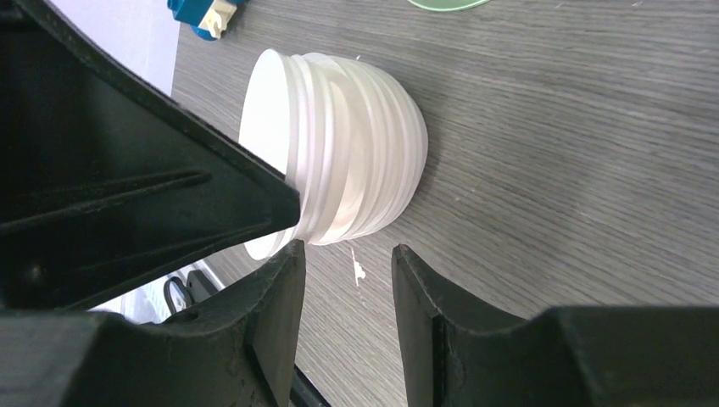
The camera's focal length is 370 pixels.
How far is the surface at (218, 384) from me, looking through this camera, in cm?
5.7 centimetres

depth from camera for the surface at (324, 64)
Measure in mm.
151 millimetres

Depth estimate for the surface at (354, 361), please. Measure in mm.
229 millimetres

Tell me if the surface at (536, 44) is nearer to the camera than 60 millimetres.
no

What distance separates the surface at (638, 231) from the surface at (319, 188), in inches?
4.6 inches

